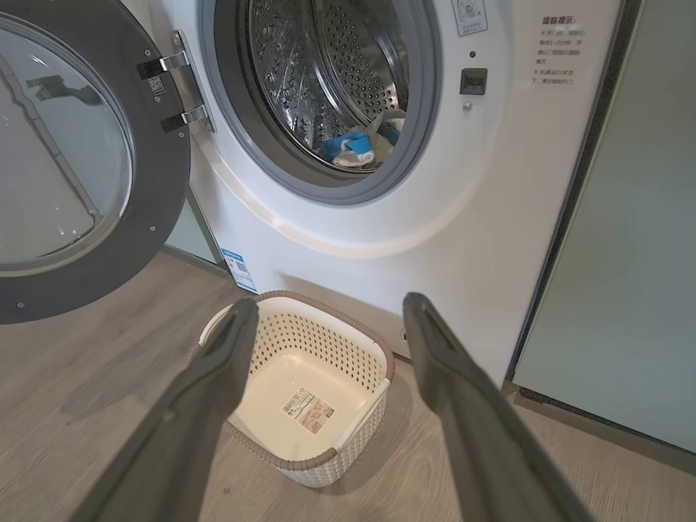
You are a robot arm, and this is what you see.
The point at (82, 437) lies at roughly 61 cm from the camera.
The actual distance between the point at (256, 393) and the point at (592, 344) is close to 51 cm.
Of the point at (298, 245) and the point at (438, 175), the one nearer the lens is the point at (438, 175).
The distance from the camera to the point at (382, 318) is 58 cm.
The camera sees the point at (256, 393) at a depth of 63 cm.
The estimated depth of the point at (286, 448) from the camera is 55 cm.
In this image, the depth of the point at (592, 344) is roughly 40 cm.
